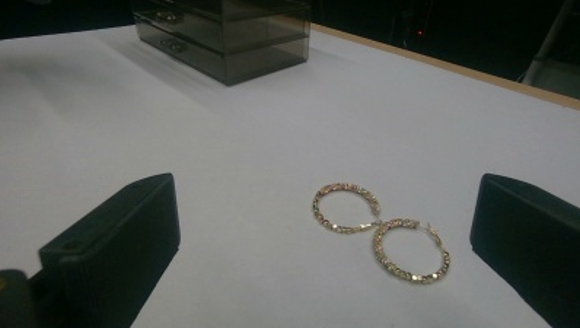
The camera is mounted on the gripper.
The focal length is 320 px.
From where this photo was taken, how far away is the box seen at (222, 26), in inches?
It's about 12.7 inches away.

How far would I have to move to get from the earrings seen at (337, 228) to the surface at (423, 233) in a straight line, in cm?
Looks like 5.3 centimetres.

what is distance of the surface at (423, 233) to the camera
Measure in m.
Estimated at 0.193 metres.

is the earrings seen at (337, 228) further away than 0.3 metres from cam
No.

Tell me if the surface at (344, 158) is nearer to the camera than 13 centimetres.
No.

